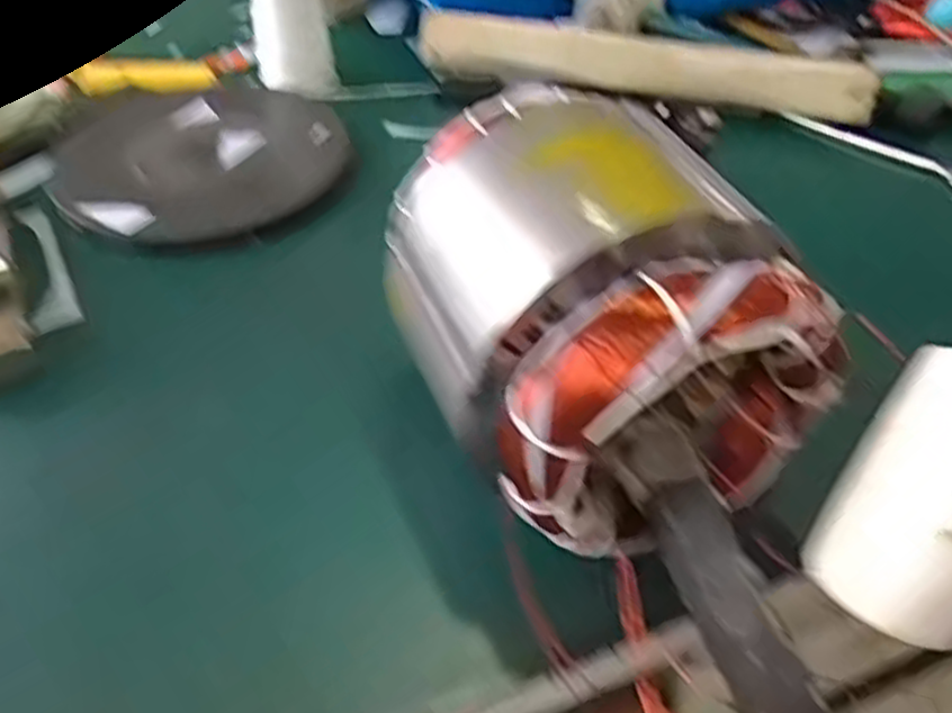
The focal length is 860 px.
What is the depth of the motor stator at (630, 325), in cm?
35.4
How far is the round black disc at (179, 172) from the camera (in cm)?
59.5
